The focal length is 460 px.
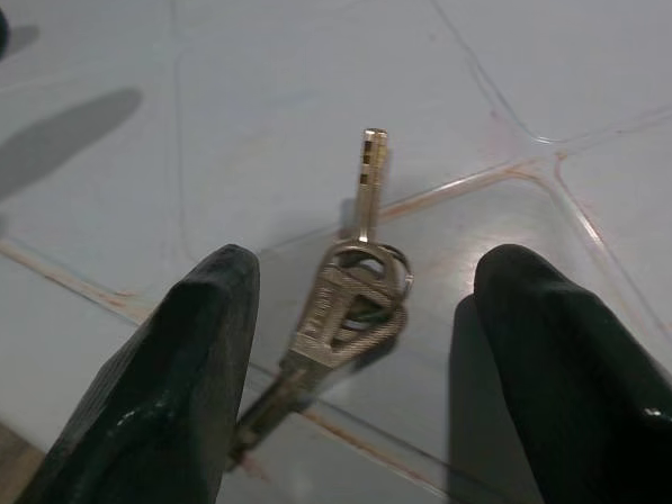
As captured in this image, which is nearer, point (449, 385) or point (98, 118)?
point (449, 385)

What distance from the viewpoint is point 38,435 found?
10.1 centimetres

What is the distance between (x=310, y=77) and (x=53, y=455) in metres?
0.134

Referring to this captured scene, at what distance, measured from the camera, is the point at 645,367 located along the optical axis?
6.2 cm

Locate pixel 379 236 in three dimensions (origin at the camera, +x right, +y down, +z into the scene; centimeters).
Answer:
(1.2, -0.4, 12.2)

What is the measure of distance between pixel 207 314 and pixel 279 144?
0.280 ft

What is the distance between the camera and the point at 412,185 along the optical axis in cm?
13.0

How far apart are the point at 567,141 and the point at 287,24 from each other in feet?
0.354

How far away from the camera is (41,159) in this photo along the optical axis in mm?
148

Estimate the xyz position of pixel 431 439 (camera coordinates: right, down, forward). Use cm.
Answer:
(2.0, 3.8, 9.4)

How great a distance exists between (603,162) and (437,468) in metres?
0.096

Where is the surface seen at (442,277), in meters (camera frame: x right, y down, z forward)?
(0.027, 0.006, 0.115)

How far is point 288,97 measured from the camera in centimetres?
15.2

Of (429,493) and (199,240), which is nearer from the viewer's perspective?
(429,493)

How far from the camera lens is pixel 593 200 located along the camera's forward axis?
12.3cm

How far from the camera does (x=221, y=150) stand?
144 millimetres

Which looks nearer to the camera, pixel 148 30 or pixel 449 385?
pixel 449 385

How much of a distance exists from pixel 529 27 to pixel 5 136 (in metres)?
0.186

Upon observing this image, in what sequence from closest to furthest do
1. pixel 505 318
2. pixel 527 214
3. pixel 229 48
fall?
pixel 505 318
pixel 527 214
pixel 229 48

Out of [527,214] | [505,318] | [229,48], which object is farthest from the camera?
[229,48]

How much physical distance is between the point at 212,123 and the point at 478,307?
0.339 feet

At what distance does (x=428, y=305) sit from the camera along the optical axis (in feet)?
0.364

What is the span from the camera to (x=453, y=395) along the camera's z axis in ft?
0.323
